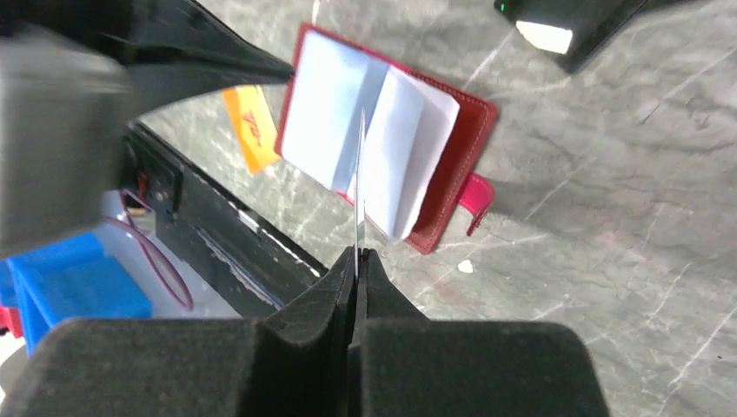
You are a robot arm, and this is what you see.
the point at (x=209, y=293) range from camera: 43.8 centimetres
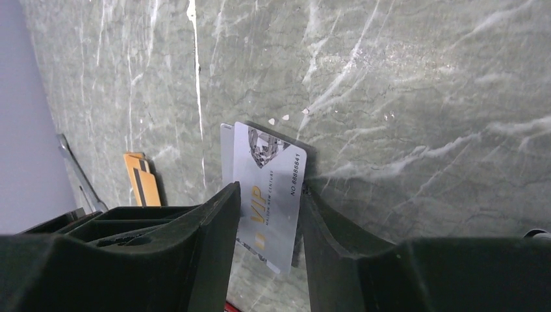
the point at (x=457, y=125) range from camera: 9.8 centimetres
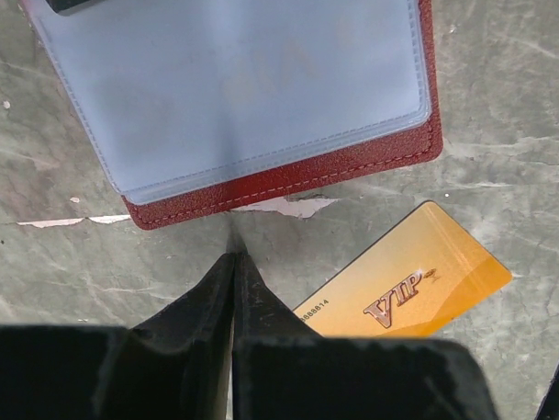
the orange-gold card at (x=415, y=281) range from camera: 15.9 centimetres
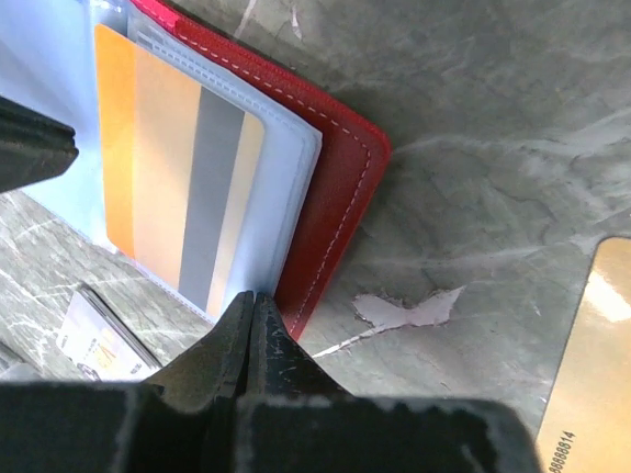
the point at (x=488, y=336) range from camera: 11.8 centimetres
